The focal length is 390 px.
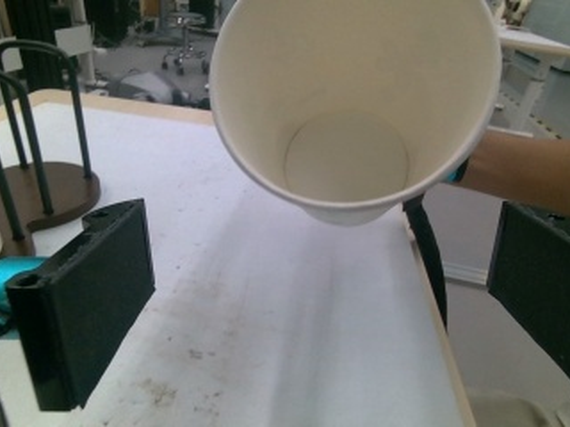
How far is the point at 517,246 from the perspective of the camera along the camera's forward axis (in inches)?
3.54

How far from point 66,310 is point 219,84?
0.065m

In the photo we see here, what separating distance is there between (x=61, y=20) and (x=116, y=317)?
291.1 centimetres

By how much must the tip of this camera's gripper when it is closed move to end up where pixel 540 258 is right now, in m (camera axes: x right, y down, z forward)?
(0.046, 0.002, -0.031)

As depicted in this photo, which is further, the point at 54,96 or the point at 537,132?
the point at 537,132

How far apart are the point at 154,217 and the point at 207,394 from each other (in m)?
0.185

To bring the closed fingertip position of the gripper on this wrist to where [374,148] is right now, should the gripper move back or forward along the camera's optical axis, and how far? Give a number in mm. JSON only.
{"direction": "forward", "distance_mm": 42}

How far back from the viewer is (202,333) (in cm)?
25.4

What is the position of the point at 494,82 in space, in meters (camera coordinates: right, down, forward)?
(0.048, -0.030, 0.089)

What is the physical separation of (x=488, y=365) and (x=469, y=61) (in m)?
1.154

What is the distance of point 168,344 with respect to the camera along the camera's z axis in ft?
0.799

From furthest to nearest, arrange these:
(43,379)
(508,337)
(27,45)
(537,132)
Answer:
(537,132) > (508,337) > (27,45) > (43,379)

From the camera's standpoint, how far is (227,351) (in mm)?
244

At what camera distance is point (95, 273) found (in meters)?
0.075

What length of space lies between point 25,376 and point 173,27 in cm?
410.9

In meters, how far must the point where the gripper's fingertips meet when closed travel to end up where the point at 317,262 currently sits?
0.220

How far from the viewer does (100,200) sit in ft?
1.208

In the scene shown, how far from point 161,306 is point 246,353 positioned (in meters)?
0.070

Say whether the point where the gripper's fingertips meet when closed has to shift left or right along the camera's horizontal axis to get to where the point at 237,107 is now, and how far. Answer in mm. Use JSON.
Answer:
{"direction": "left", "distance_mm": 23}

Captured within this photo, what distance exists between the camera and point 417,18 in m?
0.113

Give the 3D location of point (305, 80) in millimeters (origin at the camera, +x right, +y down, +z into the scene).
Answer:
(7, -48, 139)

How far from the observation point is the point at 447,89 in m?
0.115

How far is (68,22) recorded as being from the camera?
2.393 meters

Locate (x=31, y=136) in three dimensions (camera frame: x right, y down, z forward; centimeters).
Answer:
(-18.8, -5.7, 28.5)

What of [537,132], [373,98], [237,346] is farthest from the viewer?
[537,132]

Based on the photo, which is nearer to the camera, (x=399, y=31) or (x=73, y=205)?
(x=399, y=31)

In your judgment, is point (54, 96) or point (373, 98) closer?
point (373, 98)
